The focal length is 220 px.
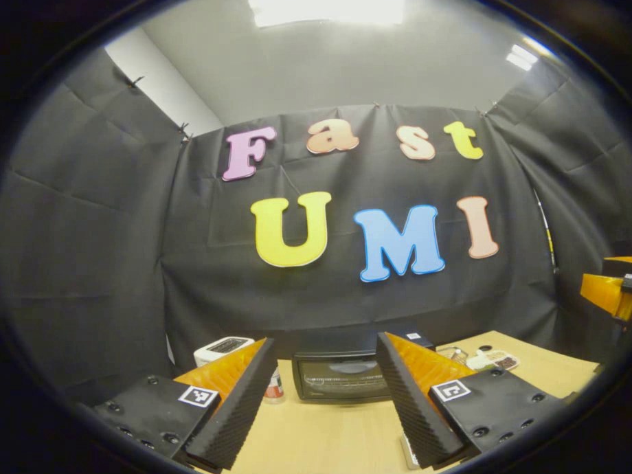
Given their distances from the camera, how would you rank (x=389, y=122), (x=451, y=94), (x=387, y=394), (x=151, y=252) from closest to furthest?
(x=387, y=394), (x=151, y=252), (x=389, y=122), (x=451, y=94)

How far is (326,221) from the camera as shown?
902 mm

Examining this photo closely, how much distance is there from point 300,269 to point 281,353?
0.42 metres

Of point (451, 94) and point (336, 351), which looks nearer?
point (336, 351)

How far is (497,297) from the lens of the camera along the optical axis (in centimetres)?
73.3

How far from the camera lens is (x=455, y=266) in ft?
2.61

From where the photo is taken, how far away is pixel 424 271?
2.645 feet

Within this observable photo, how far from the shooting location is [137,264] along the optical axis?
0.71m

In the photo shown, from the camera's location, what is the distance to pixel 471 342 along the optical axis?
65.6 cm

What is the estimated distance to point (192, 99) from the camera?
62.40 inches

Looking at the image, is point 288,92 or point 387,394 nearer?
point 387,394

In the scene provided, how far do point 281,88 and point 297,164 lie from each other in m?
1.56

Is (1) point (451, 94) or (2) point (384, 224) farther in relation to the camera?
(1) point (451, 94)

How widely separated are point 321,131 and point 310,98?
4.369ft

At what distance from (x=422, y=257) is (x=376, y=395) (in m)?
0.62

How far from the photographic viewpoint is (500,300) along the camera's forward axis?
727mm

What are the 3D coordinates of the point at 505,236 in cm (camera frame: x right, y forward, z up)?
(94.2, 78.9, 0.8)

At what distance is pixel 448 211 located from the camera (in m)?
0.86

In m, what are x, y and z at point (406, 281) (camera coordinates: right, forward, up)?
(0.359, 0.806, -0.202)

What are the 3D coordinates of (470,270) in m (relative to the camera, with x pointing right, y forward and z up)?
(0.679, 0.781, -0.163)

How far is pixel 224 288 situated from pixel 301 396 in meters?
0.60

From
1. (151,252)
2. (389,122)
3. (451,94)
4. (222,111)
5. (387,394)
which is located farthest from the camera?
(222,111)

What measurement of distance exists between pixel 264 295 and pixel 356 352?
497mm
